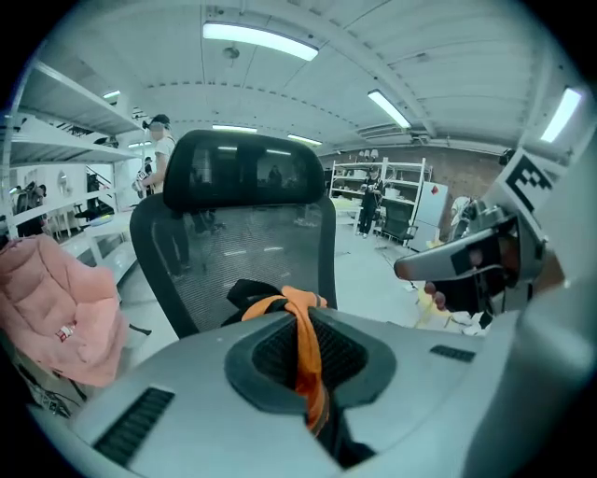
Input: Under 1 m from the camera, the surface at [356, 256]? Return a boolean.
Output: False
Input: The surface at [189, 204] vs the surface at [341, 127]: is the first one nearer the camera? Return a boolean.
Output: True
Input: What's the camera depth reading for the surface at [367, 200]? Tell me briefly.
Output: That's 2.95 m.
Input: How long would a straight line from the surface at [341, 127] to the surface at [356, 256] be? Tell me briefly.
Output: It's about 3.74 m.
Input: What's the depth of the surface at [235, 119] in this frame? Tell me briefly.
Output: The surface at [235, 119] sits about 3.29 m away.
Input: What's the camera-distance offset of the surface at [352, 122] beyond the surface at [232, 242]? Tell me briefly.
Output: The surface at [352, 122] sits 2.83 m further back.
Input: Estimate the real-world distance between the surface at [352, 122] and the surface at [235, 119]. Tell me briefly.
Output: Straight line: 3.40 m.
